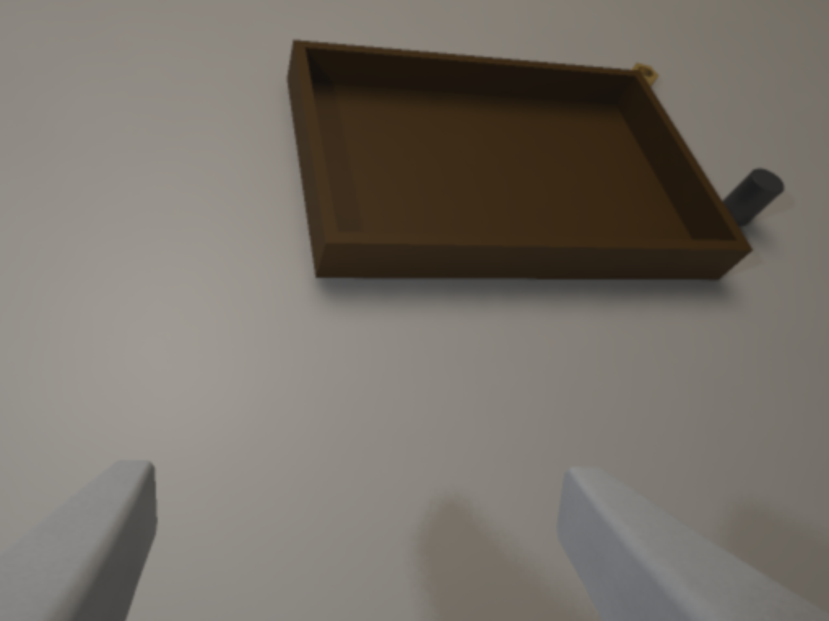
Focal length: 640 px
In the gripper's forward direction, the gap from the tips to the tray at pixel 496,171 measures 237mm.
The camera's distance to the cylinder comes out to 334mm.
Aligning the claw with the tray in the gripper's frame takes 87mm to the right and 34mm up.
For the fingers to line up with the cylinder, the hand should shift 220mm to the right.
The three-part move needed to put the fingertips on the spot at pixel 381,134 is 28mm to the right, 53mm up and 244mm forward.
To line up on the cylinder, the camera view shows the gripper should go up.
